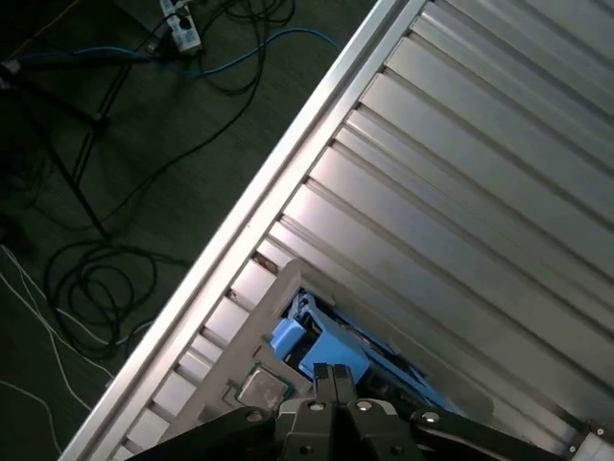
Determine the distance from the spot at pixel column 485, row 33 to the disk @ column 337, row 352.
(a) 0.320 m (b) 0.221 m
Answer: a
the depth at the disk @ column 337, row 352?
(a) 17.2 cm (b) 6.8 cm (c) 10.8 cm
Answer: a
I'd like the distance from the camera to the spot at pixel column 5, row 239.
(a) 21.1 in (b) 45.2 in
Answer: b
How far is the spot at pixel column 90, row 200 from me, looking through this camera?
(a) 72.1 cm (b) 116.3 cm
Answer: b
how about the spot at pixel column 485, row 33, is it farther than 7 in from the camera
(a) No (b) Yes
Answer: b
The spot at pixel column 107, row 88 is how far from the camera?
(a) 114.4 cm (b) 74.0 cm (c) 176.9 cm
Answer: a
